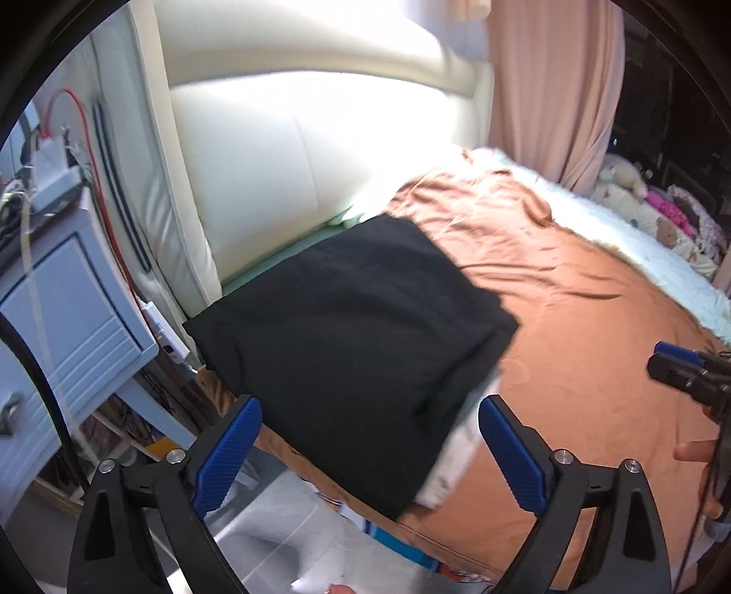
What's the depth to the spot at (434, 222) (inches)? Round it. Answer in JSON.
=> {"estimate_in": 23}
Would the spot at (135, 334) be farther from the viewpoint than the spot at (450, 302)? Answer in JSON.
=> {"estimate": false}
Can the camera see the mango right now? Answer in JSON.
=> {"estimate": false}
